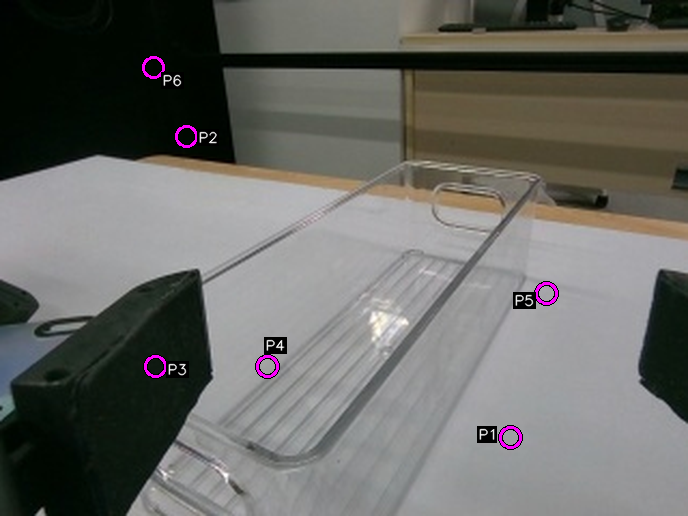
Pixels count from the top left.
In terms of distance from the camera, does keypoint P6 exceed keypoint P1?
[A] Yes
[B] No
A
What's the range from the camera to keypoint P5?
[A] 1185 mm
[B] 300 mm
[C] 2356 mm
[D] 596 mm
B
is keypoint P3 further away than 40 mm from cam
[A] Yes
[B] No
A
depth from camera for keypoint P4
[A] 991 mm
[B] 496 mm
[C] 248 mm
C
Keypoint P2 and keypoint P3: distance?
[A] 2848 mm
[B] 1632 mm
B
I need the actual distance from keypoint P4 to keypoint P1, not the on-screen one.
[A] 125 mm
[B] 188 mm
A
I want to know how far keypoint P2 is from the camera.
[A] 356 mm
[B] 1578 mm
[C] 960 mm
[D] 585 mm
B
